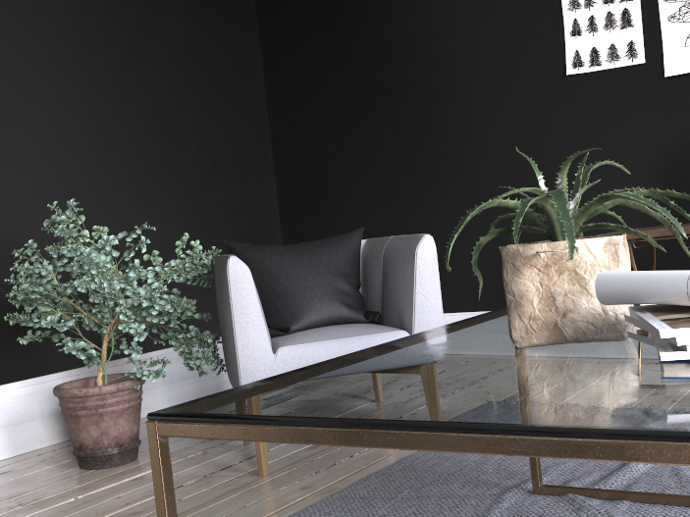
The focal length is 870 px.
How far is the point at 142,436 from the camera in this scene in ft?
13.4

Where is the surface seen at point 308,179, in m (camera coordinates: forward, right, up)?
(5.54, -0.23, 0.51)

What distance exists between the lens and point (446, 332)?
6.69ft

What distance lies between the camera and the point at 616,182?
4446 mm

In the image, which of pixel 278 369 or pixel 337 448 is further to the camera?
pixel 337 448

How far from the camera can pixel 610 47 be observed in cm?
441

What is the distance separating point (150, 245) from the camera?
15.6 feet

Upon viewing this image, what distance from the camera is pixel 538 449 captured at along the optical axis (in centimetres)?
100

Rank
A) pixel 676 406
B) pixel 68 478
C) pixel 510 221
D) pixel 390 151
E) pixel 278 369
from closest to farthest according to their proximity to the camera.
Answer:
1. pixel 676 406
2. pixel 278 369
3. pixel 68 478
4. pixel 510 221
5. pixel 390 151

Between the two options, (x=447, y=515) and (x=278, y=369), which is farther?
(x=278, y=369)

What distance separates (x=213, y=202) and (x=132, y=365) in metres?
1.15

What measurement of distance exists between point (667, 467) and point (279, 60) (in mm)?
3773

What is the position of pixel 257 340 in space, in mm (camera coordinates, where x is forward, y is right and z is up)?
(3102, -312, -294)

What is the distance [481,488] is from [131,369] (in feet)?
7.99

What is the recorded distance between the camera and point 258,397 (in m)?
1.41

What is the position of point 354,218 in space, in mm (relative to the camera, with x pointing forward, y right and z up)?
(5369, 60, 248)

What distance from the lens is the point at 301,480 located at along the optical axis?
3.01 m

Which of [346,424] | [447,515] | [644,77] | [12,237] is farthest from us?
[644,77]

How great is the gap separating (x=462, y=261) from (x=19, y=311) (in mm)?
2393

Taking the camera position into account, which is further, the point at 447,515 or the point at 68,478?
the point at 68,478

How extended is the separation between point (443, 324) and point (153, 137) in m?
2.31

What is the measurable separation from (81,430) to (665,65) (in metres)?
3.17

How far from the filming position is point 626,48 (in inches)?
172
